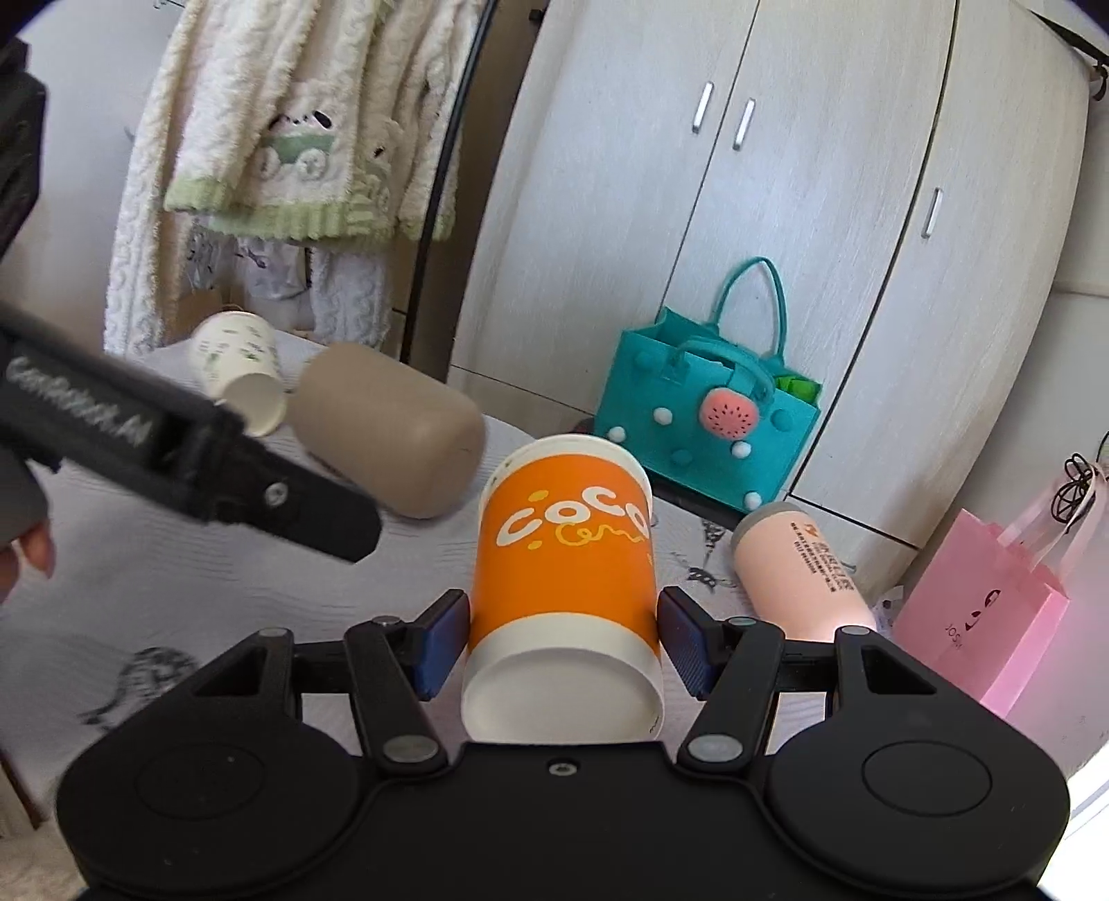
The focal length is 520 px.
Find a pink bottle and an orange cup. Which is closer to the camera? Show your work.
Pink bottle: pixel (795, 580), depth ≈ 26.1 cm
Orange cup: pixel (563, 665), depth ≈ 10.9 cm
Comparison: 10.9 < 26.1
Answer: orange cup
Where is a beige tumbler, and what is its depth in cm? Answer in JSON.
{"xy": [379, 421], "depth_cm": 25.8}
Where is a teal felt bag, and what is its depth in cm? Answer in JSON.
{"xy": [718, 417], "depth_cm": 65.7}
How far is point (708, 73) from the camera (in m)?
0.61
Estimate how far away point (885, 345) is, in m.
0.73
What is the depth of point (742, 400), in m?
0.64
